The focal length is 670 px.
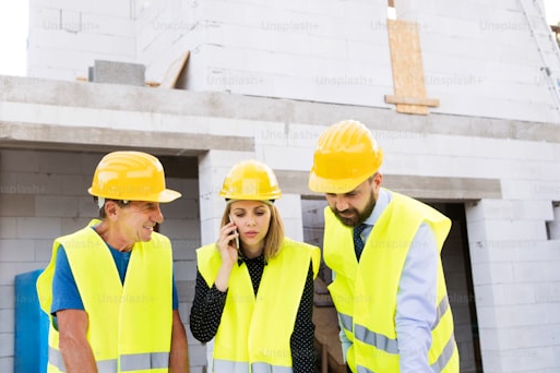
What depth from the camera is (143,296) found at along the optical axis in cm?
222

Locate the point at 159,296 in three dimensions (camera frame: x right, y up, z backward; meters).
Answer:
(-0.41, -0.37, -2.27)

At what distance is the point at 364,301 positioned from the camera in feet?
8.02

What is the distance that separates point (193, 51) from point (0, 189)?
2608mm

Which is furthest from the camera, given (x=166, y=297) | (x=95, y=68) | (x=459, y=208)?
(x=459, y=208)

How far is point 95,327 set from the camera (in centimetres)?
212

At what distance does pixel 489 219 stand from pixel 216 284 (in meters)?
6.54

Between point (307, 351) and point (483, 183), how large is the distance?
6417mm

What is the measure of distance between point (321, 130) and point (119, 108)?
2.29 meters

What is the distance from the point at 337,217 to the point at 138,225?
0.76 metres

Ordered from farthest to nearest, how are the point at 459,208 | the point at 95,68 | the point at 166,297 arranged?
the point at 459,208
the point at 95,68
the point at 166,297

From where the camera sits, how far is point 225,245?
231cm

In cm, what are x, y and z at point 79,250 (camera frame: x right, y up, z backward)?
(-64, -20, -212)

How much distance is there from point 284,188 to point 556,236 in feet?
13.5

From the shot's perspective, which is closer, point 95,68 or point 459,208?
point 95,68

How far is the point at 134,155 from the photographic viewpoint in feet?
7.29

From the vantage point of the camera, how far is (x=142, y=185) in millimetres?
2176

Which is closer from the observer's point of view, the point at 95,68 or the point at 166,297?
the point at 166,297

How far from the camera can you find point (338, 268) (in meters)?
2.53

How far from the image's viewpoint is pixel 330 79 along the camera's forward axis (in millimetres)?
7620

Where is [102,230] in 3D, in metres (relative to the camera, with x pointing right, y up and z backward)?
(-0.61, -0.15, -2.25)

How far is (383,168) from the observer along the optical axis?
769cm
